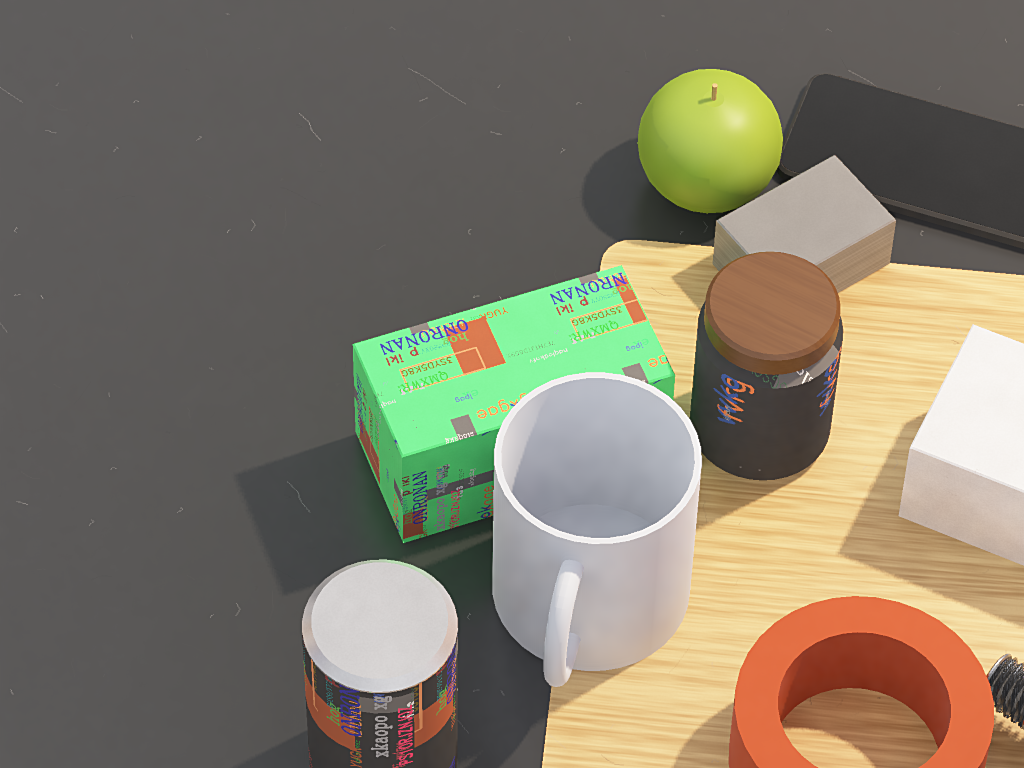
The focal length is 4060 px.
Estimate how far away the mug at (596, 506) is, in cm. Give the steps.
Actual size ~ 13.8 cm
Edges: (594, 670), (599, 373)
Apparent size = sqrt((599 - 594)**2 + (670 - 373)**2) = 297 px
Distance = focal length * actual size / apparent size = 4060 * 13.8 / 297 = 188.6 cm
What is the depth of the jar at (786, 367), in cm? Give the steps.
Actual size ~ 6.5 cm
Edges: (695, 359), (837, 372)
Apparent size = sqrt((837 - 695)**2 + (372 - 359)**2) = 143 px
Distance = focal length * actual size / apparent size = 4060 * 6.5 / 143 = 184.5 cm
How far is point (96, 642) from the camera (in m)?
1.85
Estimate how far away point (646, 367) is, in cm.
185.6
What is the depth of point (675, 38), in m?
2.06
